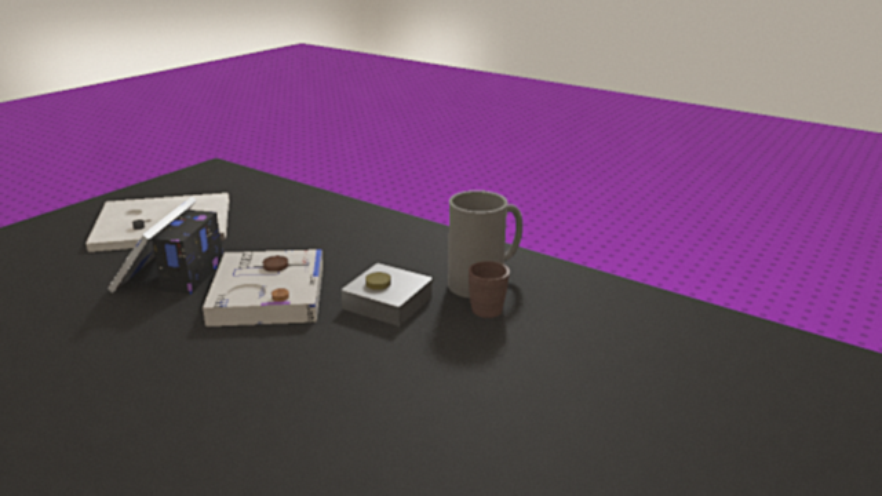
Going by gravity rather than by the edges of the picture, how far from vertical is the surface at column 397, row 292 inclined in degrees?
89 degrees
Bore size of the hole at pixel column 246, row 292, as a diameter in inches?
1.8 inches
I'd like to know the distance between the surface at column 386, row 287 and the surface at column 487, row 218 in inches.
5.6 inches
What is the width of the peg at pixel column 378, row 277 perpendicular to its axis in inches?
1.2 inches
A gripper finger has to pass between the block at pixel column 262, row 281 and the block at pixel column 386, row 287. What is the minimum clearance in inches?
1.1 inches
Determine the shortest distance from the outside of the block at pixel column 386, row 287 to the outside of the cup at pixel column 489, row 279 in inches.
2.0 inches
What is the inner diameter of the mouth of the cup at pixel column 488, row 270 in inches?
1.7 inches
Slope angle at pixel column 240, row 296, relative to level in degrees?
5 degrees
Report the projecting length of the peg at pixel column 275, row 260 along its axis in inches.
0.3 inches
